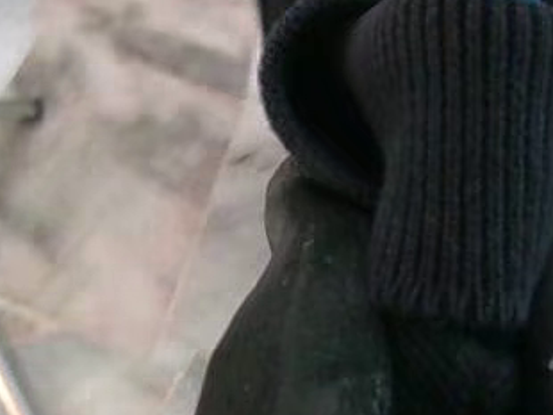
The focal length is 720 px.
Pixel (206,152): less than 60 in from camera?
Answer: yes
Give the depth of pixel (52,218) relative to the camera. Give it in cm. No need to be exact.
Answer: around 83 cm
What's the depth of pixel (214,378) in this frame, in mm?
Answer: around 64 mm
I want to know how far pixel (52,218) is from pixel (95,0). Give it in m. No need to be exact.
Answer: around 0.32 m
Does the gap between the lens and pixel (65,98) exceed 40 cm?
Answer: yes
